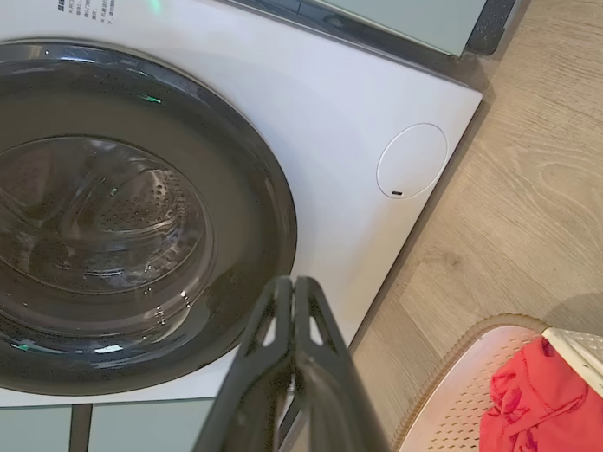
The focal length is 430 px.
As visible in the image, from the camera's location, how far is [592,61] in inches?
18.87

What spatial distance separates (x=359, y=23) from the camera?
0.48m

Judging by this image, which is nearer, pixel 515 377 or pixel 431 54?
pixel 515 377

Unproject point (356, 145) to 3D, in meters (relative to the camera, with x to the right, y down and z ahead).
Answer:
(0.070, -0.104, 0.549)

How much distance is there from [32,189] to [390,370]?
58.7 cm

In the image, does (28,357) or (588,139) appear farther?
(28,357)

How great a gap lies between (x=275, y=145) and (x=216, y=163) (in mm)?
78

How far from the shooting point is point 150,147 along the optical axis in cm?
45.2

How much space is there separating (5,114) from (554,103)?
59.5cm

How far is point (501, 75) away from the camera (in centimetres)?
58.8

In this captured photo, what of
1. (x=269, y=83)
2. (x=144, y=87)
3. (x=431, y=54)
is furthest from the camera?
(x=431, y=54)

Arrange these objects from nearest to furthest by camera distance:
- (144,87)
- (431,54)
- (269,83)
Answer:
(144,87) → (269,83) → (431,54)

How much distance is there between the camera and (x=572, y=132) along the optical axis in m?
0.49

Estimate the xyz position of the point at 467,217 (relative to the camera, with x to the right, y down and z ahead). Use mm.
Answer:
(232, -12, 608)

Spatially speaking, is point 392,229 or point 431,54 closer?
point 431,54

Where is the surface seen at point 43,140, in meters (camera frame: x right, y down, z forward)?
(-0.267, -0.089, 0.431)

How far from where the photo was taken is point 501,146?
57.2cm

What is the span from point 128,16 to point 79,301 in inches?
15.00

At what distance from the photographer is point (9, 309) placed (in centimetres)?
53.5

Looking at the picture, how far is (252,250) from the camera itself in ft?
1.82

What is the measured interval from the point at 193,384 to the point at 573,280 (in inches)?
22.44

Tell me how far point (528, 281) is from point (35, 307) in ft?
2.04

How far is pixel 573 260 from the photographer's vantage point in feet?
1.54
